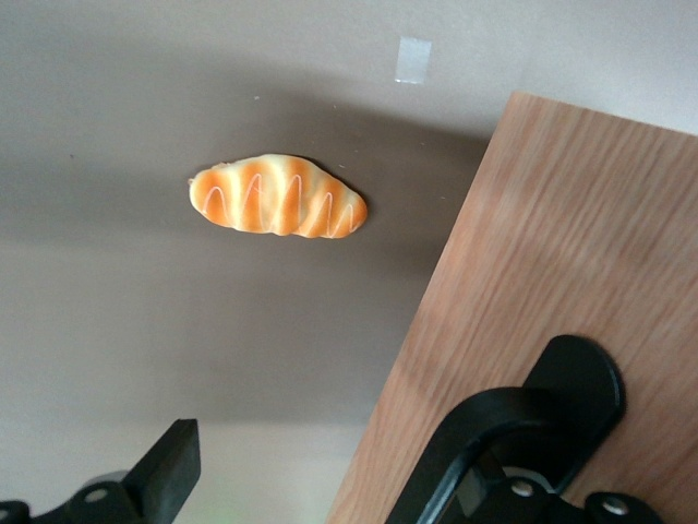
Input: Range to point (227, 365)?
Output: Around 415 millimetres
Input: Which is closer to where the photo was taken from, point (83, 369) or point (627, 254)?
Output: Point (627, 254)
Input: Say which is more distant from the camera: point (348, 350) or point (337, 64).
Output: Point (348, 350)
Input: Are the camera and point (469, 235) separated by more than 80 millimetres? (Y/N)
Output: Y
Input: Estimate how far point (348, 350) lies from point (227, 365) in the physical scene.
Output: Around 122 millimetres
